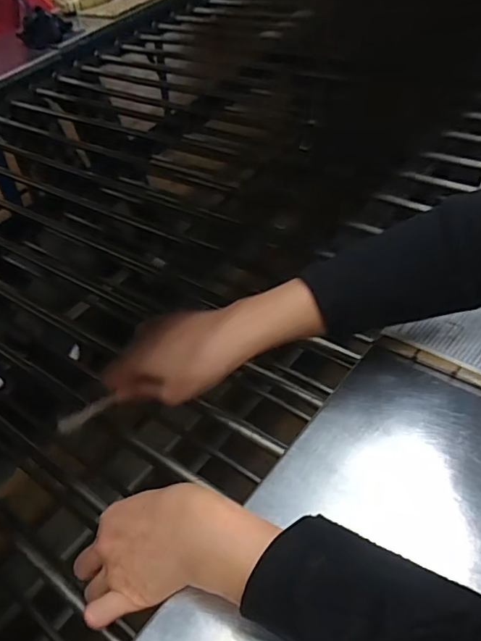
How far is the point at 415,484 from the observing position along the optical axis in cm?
32.8

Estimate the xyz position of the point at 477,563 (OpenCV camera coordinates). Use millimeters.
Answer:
(137, 149, 286)

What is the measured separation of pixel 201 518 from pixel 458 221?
0.254 meters

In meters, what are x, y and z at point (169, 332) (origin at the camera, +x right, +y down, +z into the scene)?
(-0.055, 0.015, 0.351)

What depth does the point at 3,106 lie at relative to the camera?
101.5cm

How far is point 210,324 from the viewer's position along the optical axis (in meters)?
0.349

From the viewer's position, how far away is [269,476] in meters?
0.329

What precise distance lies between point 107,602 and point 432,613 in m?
0.174

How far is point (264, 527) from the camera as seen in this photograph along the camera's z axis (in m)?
0.245

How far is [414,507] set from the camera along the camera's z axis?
31.6cm

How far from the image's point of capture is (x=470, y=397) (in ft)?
1.256

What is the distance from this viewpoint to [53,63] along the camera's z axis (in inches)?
44.20

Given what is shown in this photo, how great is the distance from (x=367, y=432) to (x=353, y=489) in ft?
0.153

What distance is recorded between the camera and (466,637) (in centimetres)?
19.9

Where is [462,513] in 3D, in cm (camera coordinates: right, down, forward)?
(13.6, 12.7, 31.0)
